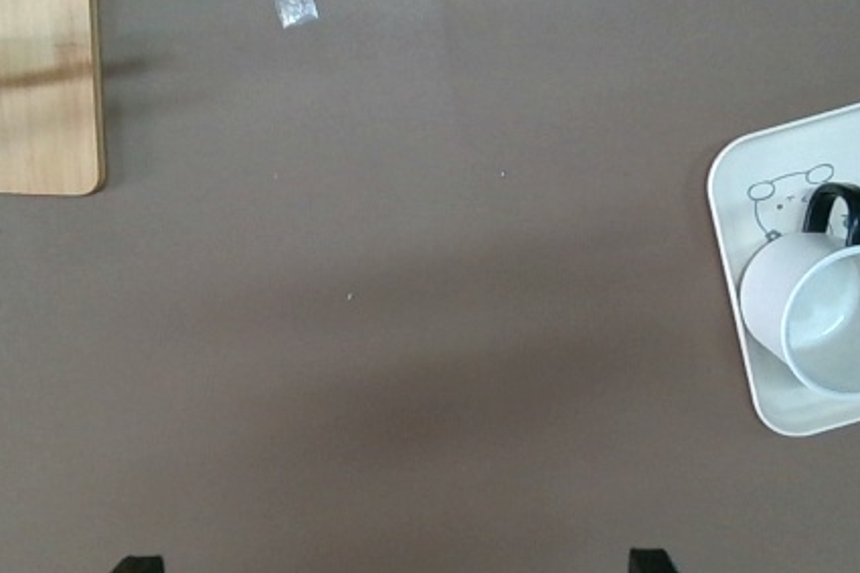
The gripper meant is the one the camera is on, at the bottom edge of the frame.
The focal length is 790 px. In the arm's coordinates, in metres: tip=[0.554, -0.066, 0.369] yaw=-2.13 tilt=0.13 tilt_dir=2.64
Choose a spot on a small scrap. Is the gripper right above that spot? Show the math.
Small scrap: pixel (294, 3)
Spot straight below the gripper: (431, 245)
Error right in the image ≈ -0.083 m
Error up in the image ≈ 0.157 m
Image right, in the arm's axes = (cos(yaw), sin(yaw)) = (cos(-2.13), sin(-2.13)) = (-0.531, -0.848)
Image up, in the arm's axes = (-sin(yaw), cos(yaw)) = (0.848, -0.531)
Move = error right × image right + error up × image up = -0.083 × (-0.531, -0.848) + 0.157 × (0.848, -0.531) = (0.177, -0.013) m
Goal = tip + move = (0.554, -0.066) + (0.177, -0.013) = (0.731, -0.079) m
Length of the move = √(0.177² + (-0.013)²) = 0.177 m
Lined up (within 0.02 m)? 0.177 ≥ 0.02, so no
